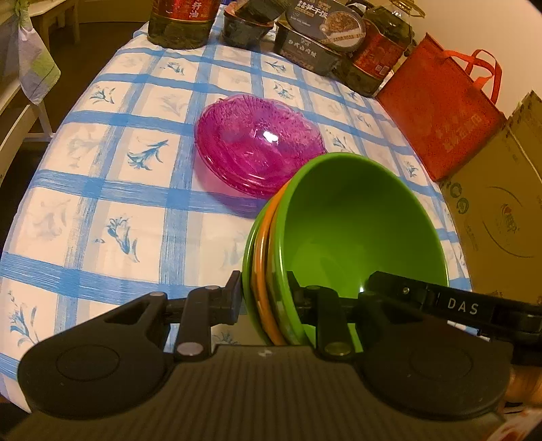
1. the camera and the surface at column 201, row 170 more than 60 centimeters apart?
No.
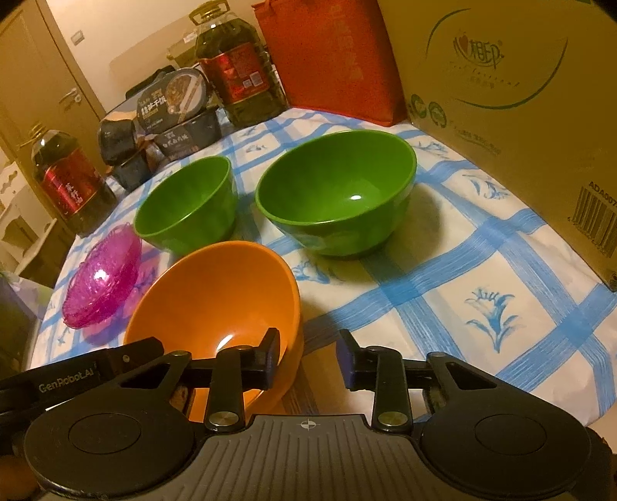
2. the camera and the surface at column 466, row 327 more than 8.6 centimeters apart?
Yes.
